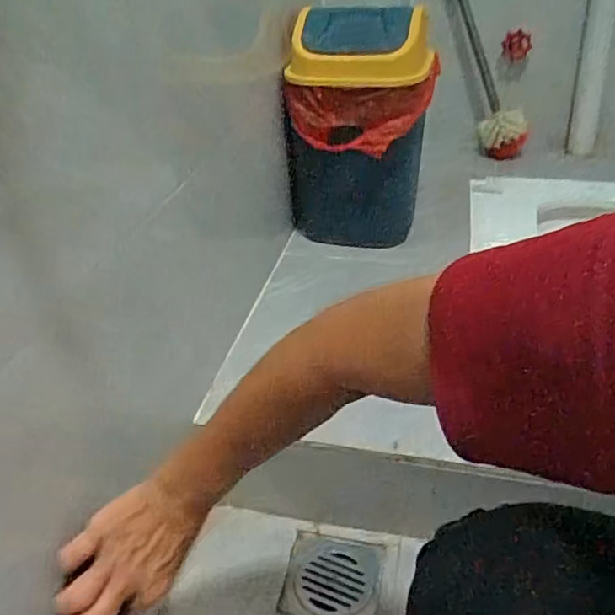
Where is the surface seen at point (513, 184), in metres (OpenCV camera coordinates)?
(0.399, -0.239, 1.208)

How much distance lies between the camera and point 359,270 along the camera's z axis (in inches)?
39.93

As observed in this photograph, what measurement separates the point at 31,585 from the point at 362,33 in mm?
849

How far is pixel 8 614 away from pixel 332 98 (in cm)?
74.3

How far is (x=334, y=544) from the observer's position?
2.332ft

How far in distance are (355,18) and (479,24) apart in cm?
43.2

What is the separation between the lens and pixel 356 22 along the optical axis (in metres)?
0.918

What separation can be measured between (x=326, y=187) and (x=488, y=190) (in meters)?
0.354

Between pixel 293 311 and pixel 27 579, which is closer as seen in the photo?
pixel 27 579

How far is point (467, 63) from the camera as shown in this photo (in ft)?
4.041

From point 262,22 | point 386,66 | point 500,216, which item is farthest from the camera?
point 500,216

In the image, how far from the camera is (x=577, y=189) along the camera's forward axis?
4.026ft

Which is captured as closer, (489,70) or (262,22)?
(262,22)

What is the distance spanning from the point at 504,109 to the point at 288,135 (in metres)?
0.581

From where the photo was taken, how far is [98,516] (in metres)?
0.464

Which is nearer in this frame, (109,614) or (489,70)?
(109,614)

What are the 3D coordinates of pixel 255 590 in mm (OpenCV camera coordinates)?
(-56, 307, 665)

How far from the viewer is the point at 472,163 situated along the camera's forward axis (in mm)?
1324

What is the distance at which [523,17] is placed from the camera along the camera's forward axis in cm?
124.2

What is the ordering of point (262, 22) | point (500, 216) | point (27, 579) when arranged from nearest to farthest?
point (27, 579), point (262, 22), point (500, 216)

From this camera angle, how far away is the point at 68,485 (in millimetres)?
456

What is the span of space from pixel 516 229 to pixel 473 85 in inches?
12.24

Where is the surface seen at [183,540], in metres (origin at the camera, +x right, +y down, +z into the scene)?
(-0.097, 0.181, 0.475)
